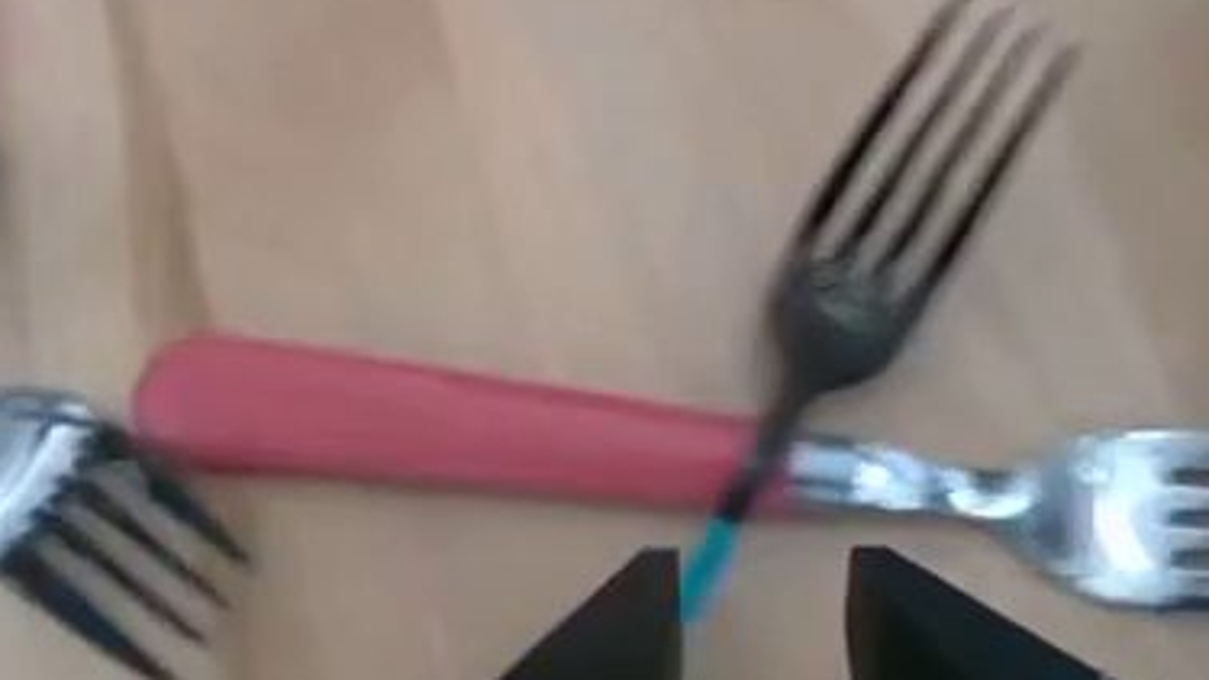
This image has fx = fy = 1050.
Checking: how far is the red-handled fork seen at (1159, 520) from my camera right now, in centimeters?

14.8 cm

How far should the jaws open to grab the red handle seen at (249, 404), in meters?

0.016 m

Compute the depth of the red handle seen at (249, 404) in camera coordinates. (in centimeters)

14.9 cm

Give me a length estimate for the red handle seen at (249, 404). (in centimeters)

8.7 cm

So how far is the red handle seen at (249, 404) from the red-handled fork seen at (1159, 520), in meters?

0.131 m

